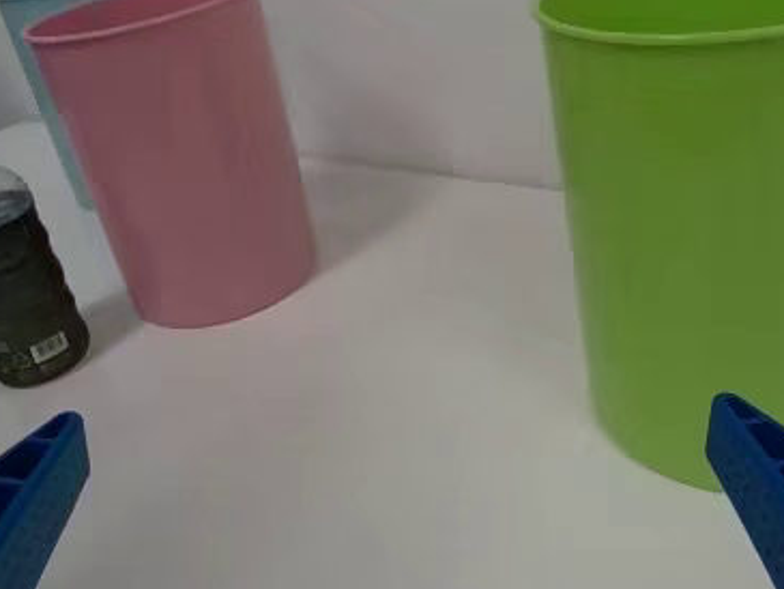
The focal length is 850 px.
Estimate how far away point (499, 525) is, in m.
0.378
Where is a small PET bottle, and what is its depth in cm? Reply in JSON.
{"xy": [7, 259], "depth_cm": 51.2}
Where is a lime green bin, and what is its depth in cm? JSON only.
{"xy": [746, 205], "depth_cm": 30.1}
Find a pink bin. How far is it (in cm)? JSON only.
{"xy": [179, 140], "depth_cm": 51.9}
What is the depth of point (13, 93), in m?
1.097
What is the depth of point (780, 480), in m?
0.125
